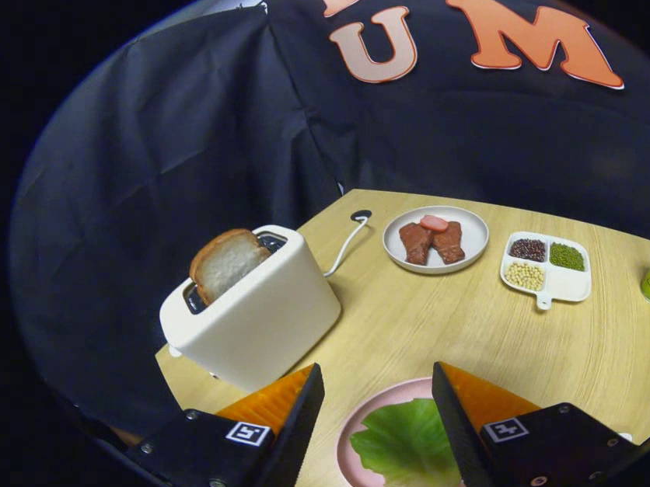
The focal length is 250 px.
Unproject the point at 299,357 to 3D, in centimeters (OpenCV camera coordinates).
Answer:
(-4.2, 17.9, 32.2)

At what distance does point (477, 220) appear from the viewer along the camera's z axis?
0.435 meters

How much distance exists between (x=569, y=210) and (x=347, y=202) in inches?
24.51

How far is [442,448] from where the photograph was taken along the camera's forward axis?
5.86 inches

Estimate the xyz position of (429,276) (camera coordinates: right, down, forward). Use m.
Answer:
(0.168, 0.061, 0.384)

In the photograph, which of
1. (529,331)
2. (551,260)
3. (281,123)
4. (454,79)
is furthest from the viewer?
(281,123)

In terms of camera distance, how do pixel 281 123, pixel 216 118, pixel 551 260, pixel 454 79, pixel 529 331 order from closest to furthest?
pixel 529 331 → pixel 551 260 → pixel 454 79 → pixel 216 118 → pixel 281 123

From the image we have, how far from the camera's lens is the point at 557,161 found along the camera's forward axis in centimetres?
37.4

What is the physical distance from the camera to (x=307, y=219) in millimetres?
1070

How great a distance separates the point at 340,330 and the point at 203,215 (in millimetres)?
710

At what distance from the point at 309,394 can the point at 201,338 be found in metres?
0.171

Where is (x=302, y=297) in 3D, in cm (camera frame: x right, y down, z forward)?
(-3.0, 7.5, 30.4)

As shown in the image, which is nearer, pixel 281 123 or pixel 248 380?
pixel 248 380

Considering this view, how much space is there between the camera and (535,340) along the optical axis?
216 millimetres

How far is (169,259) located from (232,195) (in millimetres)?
350

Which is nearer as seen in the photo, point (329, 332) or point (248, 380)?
point (248, 380)

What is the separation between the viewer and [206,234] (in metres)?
0.853

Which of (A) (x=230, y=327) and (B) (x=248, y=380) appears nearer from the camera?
(A) (x=230, y=327)

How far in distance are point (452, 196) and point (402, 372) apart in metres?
0.649

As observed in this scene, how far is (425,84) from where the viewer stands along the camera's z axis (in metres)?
0.525

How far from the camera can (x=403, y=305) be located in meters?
0.354

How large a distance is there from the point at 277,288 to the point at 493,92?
0.649m

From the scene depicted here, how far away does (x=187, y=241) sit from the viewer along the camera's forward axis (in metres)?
0.806
